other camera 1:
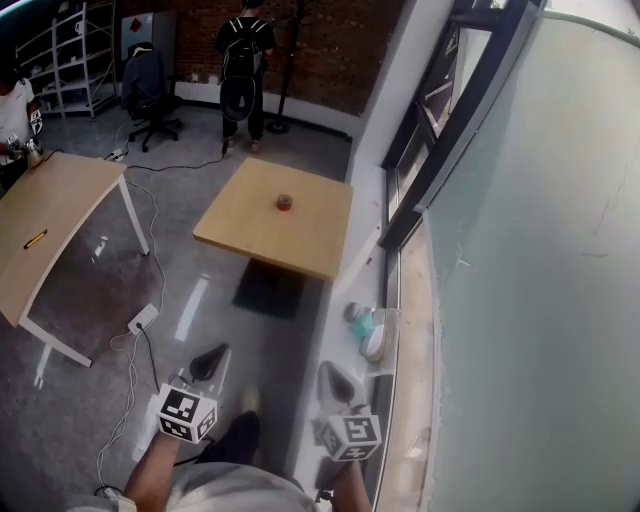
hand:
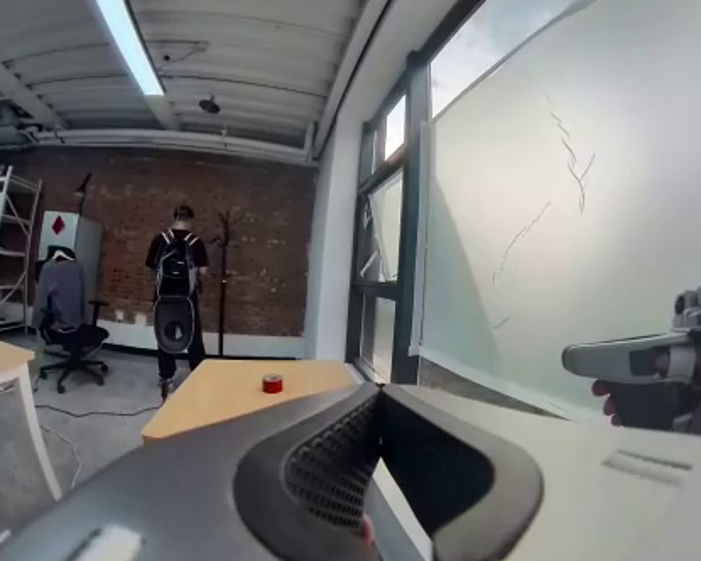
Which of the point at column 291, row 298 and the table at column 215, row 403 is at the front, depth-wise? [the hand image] the table at column 215, row 403
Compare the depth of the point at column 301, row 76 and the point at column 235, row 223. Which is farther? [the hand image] the point at column 235, row 223
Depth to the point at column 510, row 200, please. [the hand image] ~0.74m
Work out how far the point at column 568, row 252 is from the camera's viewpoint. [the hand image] ~0.55m
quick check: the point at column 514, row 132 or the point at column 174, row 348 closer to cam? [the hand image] the point at column 514, row 132
